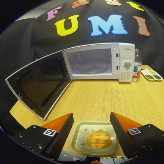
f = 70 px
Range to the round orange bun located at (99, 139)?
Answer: That's 0.121m.
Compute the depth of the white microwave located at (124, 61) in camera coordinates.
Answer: 0.306m.
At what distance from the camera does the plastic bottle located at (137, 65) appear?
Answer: Estimated at 0.310m.
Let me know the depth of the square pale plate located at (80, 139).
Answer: Roughly 0.181m from the viewpoint.
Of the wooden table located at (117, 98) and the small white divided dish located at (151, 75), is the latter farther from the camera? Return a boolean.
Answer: True
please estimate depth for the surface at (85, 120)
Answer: It's 0.250m away.
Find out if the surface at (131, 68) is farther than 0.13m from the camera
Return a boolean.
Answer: True
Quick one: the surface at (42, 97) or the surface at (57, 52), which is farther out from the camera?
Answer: Looks like the surface at (57, 52).
